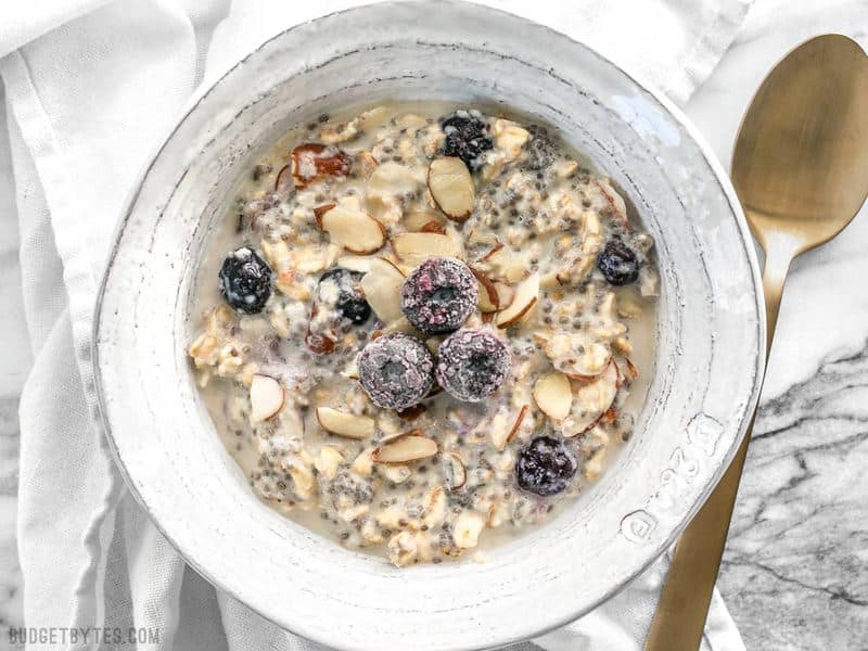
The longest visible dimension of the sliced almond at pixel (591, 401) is 2 centimetres.
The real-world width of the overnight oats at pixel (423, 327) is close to 10 centimetres.
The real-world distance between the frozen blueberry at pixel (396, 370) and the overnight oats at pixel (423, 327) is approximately 1 centimetre.
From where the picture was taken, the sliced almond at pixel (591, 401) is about 29 centimetres away.
